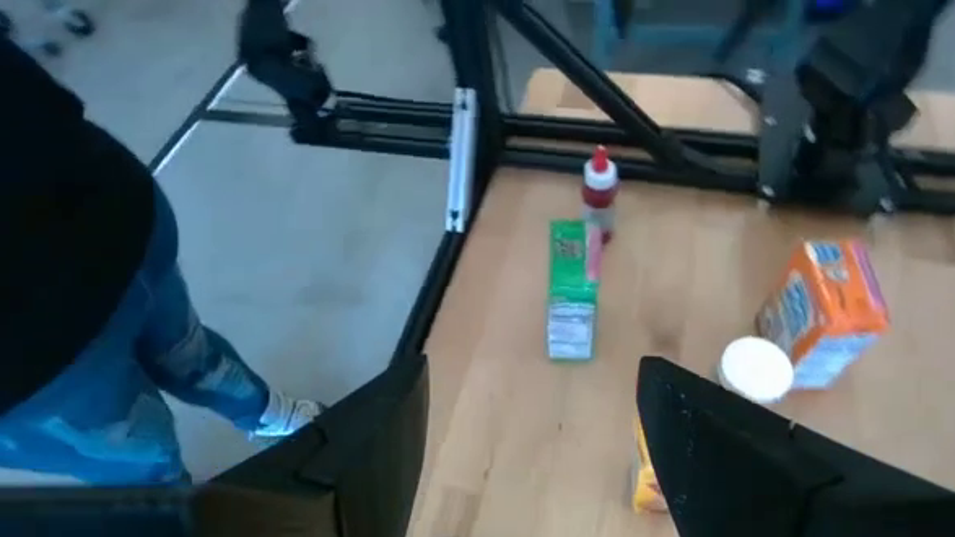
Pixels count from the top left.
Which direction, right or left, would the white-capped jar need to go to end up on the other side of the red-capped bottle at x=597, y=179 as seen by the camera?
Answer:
Left.
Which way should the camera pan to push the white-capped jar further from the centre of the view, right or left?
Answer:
Left.
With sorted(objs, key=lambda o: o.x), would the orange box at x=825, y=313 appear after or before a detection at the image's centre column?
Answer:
After.
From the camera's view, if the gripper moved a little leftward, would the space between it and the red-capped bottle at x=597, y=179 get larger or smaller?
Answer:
Larger.
